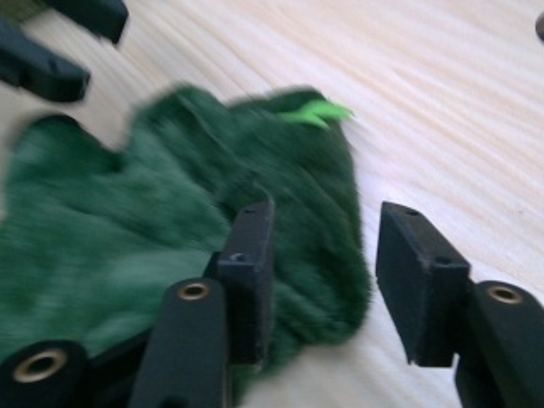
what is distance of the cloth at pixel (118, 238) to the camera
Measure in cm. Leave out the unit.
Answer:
14.5
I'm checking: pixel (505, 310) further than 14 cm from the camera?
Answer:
no
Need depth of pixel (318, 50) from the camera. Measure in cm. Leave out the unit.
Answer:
22.9
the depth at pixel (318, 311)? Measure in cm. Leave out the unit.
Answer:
14.1
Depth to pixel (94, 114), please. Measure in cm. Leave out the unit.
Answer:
23.1
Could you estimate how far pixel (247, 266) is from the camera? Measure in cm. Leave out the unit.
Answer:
7.1
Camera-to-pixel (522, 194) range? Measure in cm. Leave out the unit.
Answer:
16.4
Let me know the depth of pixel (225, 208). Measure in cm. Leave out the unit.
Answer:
15.5
